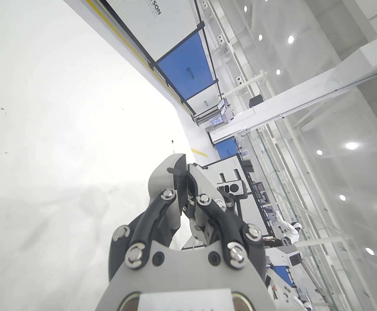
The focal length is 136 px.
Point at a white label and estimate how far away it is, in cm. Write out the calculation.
Pixel: (186, 300)
Edges: (139, 299), (232, 299)
Size in the image = 232 − 139 = 93 px
Real size ≈ 3.4 cm
Distance = focal length × real size ÷ size in the image = 136 × 3.4 ÷ 93 = 5.0 cm
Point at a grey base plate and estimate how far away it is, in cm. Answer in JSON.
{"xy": [182, 265], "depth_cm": 5.9}
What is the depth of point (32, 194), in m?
0.135
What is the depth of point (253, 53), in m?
3.876
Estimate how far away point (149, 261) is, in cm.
6.1
